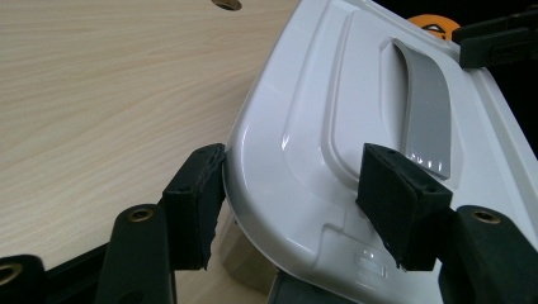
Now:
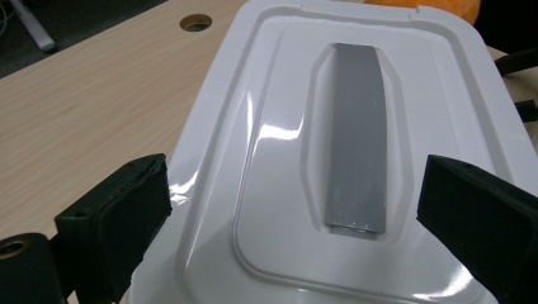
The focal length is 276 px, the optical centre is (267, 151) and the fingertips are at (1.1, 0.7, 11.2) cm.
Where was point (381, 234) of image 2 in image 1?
[447, 179]
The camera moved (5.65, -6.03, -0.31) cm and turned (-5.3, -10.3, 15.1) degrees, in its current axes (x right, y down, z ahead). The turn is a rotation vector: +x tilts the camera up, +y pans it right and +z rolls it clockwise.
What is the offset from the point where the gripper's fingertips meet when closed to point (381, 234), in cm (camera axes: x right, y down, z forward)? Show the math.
Match in image 1: (447, 179)
Lens distortion: small
Corrected for the turn = (447, 179) rotated by (5.3, 10.3, -15.1) degrees = (526, 93)
Disparity in x = 526 − 381 = 145 px
Pixels from centre = 526 − 267 = 259 px
Depth = (focal length × move right − pixels from centre × move ahead) ÷ disparity = (276 × 5.65 − 259 × (-0.31)) ÷ 145 = (1559.4 − (-80.29)) ÷ 145 = 1639.69 ÷ 145 = 11.3 cm
Right of the camera = (x − centre x) × depth ÷ focal length = (381 − 267) × 11.3 ÷ 276 = 4.7 cm
Down from the camera = (y − centre y) × depth ÷ focal length = (234 − 151) × 11.3 ÷ 276 = 3.4 cm
Offset = (right, down, depth) − fingertips = (4.7, 3.4, 11.3) − (1.1, 0.7, 11.2) = (3.6, 2.7, 0.1) cm
If I closed now, would that point be between the fingertips? no
